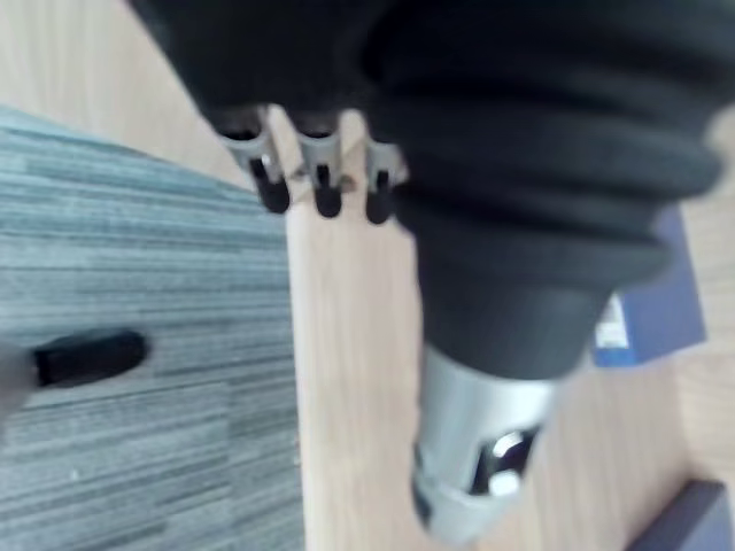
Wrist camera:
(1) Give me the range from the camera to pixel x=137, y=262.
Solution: Maybe 0.509 m.
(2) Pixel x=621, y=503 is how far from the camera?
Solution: Close to 0.324 m.
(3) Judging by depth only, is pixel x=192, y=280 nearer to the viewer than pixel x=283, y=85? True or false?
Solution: False
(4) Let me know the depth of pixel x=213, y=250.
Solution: It's 0.570 m away.
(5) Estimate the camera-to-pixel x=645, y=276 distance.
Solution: Looks like 0.052 m.
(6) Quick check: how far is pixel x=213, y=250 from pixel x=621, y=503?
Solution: I'd say 0.612 m.
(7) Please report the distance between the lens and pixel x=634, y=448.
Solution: Estimated at 0.352 m.
